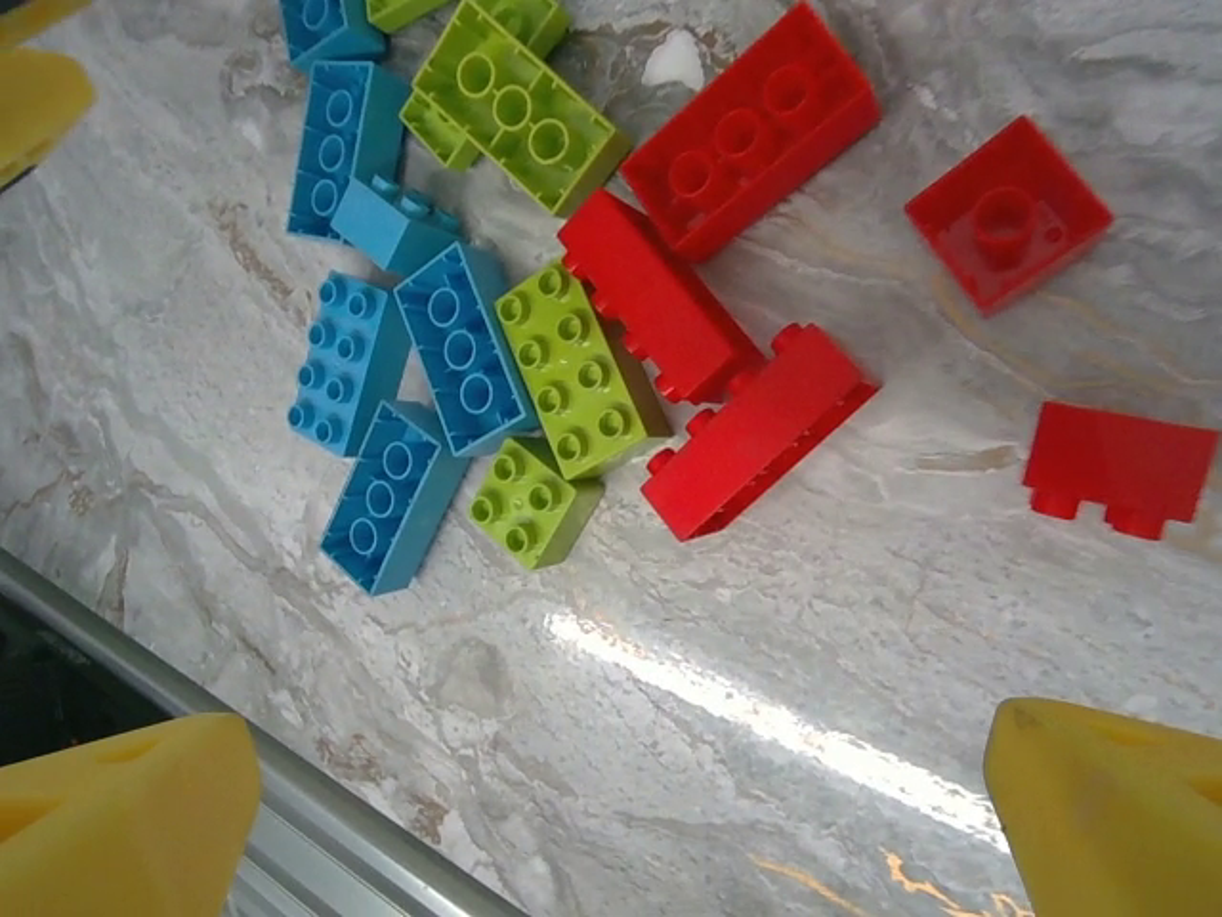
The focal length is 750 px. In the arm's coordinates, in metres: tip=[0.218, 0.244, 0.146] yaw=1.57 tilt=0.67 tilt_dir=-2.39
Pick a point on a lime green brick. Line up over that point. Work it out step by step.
Lime green brick: pixel (516, 109)
Going straight down, the gripper lands at: (846, 593)
Error right in the image ≈ -0.090 m
Error up in the image ≈ 0.150 m
Image right, in the arm's axes = (cos(yaw), sin(yaw)) = (cos(1.57), sin(1.57)) = (0.001, 1.000)
Image up, in the arm's axes = (-sin(yaw), cos(yaw)) = (-1.000, 0.001)
Move = error right · image right + error up · image up = -0.090 · (0.001, 1.000) + 0.150 · (-1.000, 0.001) = (-0.150, -0.090) m
Target = tip + move = (0.218, 0.244) + (-0.150, -0.090) = (0.068, 0.154) m
Length of the move = √((-0.150)² + (-0.090)²) = 0.175 m
Lined up before moving (within 0.02 m)? 0.175 ≥ 0.02, so no
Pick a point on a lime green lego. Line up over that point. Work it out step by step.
Lime green lego: pixel (537, 514)
Going straight down, the gripper lands at: (846, 593)
Error right in the image ≈ -0.091 m
Error up in the image ≈ 0.023 m
Image right, in the arm's axes = (cos(yaw), sin(yaw)) = (cos(1.57), sin(1.57)) = (0.001, 1.000)
Image up, in the arm's axes = (-sin(yaw), cos(yaw)) = (-1.000, 0.001)
Move = error right · image right + error up · image up = -0.091 · (0.001, 1.000) + 0.023 · (-1.000, 0.001) = (-0.023, -0.091) m
Target = tip + move = (0.218, 0.244) + (-0.023, -0.091) = (0.195, 0.153) m
Length of the move = √((-0.023)² + (-0.091)²) = 0.094 m
Lined up before moving (within 0.02 m)? 0.094 ≥ 0.02, so no
